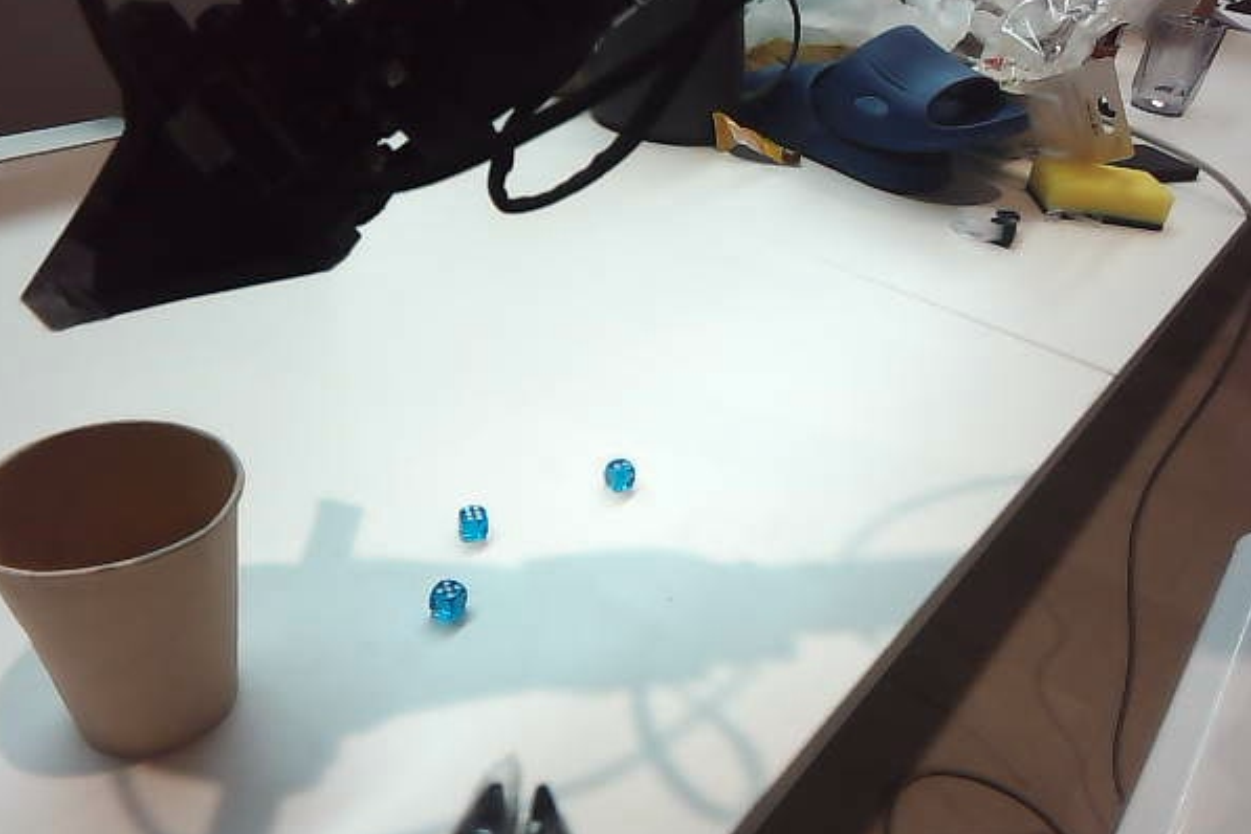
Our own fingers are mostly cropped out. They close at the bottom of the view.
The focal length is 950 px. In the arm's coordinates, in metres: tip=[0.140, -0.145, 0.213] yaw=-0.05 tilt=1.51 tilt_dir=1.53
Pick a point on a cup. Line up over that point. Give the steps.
Cup: at (107, 577)
Where the gripper would land: below the picture
Offset right in the picture ~ -0.125 m
Offset up in the picture ~ 0.137 m
Picture right, in the arm's axes = (cos(yaw), sin(yaw)) = (cos(-0.05), sin(-0.05)) = (0.999, -0.050)
Picture up, in the arm's axes = (-sin(yaw), cos(yaw)) = (0.050, 0.999)
Move = offset right * picture right + offset up * picture up = -0.125 * (0.999, -0.050) + 0.137 * (0.050, 0.999) = (-0.118, 0.143) m
Goal = tip + move = (0.140, -0.145) + (-0.118, 0.143) = (0.022, -0.002) m
Distance to move = sqrt((-0.118)**2 + 0.143**2) = 0.185 m
Already lined up (within 0.02 m)? 0.185 >= 0.02, so no
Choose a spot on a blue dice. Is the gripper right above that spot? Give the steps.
Blue dice: at (474, 527)
Where the gripper would land: below the picture
Offset right in the picture ~ -0.049 m
Offset up in the picture ~ 0.272 m
Picture right, in the arm's axes = (cos(yaw), sin(yaw)) = (cos(-0.05), sin(-0.05)) = (0.999, -0.050)
Picture up, in the arm's axes = (-sin(yaw), cos(yaw)) = (0.050, 0.999)
Move = offset right * picture right + offset up * picture up = -0.049 * (0.999, -0.050) + 0.272 * (0.050, 0.999) = (-0.035, 0.274) m
Goal = tip + move = (0.140, -0.145) + (-0.035, 0.274) = (0.105, 0.129) m
Distance to move = sqrt((-0.035)**2 + 0.274**2) = 0.276 m
Lined up (within 0.02 m)? 0.276 >= 0.02, so no
